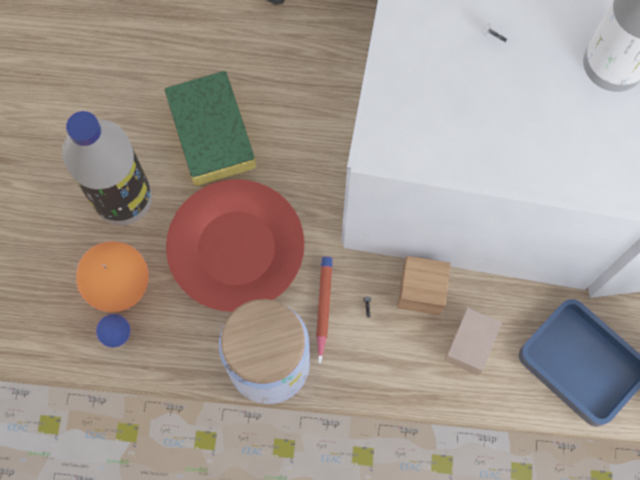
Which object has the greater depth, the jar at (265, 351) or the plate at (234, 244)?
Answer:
The plate
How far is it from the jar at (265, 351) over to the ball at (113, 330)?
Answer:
Approximately 0.191 m
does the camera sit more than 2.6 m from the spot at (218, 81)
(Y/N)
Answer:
N
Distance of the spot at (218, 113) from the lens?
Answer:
Approximately 1.075 m
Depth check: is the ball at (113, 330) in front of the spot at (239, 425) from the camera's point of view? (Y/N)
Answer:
Y
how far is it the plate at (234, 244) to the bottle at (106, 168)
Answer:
Approximately 0.184 m
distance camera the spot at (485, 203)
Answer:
Approximately 0.859 m
